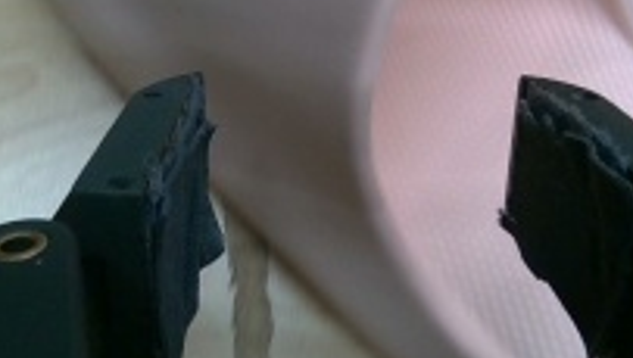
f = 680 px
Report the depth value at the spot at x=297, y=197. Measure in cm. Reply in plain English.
The spot at x=297, y=197 is at a depth of 13.8 centimeters.
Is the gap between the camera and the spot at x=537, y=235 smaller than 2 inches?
no
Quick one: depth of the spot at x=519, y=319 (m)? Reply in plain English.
From the viewpoint of this photo, the spot at x=519, y=319 is 0.150 meters away.
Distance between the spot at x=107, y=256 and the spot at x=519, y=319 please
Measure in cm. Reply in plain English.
The estimated distance from the spot at x=519, y=319 to the spot at x=107, y=256 is 10.3 centimeters.
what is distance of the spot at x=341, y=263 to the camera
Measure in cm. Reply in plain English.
Looking through the camera, the spot at x=341, y=263 is about 14.3 centimeters away.
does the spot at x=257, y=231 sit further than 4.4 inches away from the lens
yes
